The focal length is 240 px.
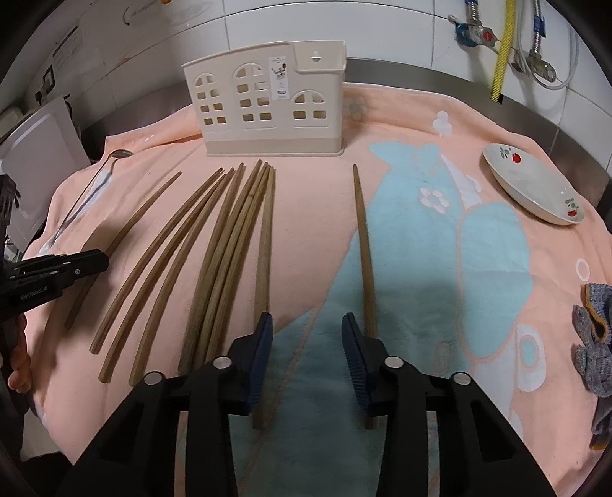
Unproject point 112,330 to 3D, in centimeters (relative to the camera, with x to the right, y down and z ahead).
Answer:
(-15.2, 5.5, 13.3)

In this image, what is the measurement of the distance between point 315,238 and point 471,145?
0.319 metres

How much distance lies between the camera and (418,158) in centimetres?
25.8

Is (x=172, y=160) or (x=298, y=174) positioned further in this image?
(x=172, y=160)

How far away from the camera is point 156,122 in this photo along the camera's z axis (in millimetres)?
347

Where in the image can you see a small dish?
(535,187)

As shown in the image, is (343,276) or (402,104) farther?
(402,104)

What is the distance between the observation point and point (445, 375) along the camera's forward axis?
107 mm

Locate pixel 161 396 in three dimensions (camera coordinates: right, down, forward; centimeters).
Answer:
(-4.6, 4.4, 5.6)

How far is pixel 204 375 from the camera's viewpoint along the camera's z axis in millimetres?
68

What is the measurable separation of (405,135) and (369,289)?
28.1cm

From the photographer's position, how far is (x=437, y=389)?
0.214ft

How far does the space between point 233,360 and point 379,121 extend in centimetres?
37.3

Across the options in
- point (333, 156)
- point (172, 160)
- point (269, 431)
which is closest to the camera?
point (269, 431)

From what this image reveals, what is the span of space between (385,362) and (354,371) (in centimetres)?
1.9

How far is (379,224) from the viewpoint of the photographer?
18.5 centimetres

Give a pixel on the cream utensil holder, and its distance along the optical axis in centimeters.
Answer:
(267, 103), 21.8 centimeters

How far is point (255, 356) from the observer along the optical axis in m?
0.084

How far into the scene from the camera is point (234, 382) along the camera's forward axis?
71 mm
